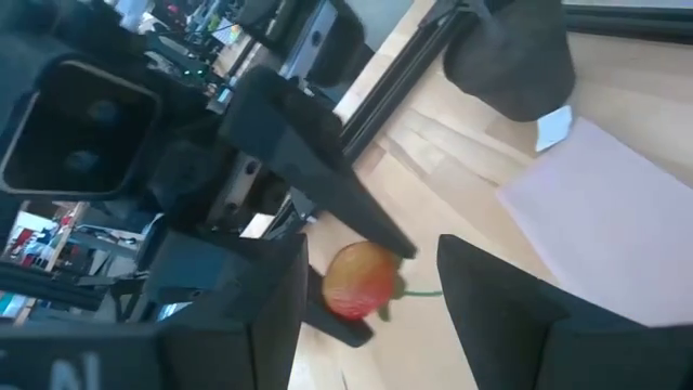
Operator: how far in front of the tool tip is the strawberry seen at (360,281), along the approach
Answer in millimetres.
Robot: 9 mm
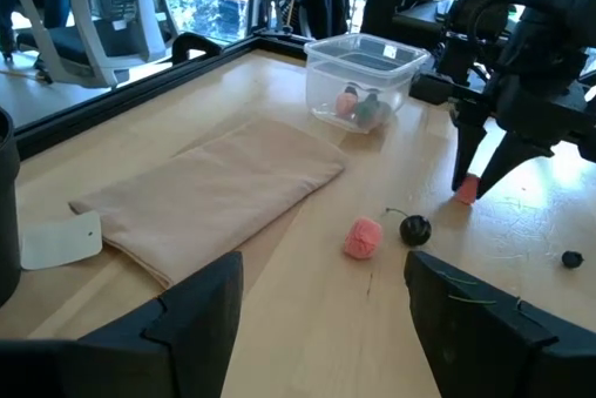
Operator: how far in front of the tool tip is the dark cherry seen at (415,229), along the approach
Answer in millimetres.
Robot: 187 mm
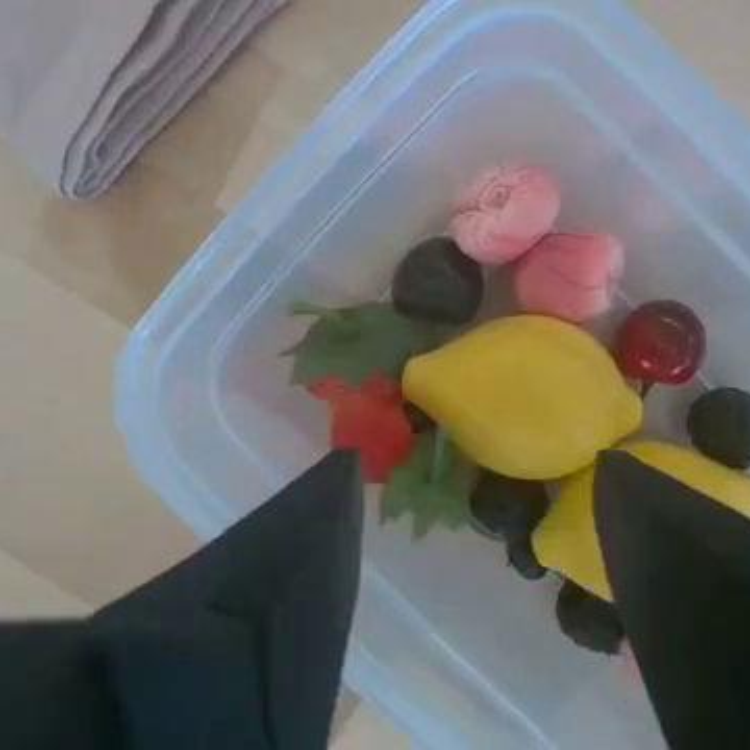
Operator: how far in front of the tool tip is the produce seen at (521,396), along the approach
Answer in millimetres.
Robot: 36 mm
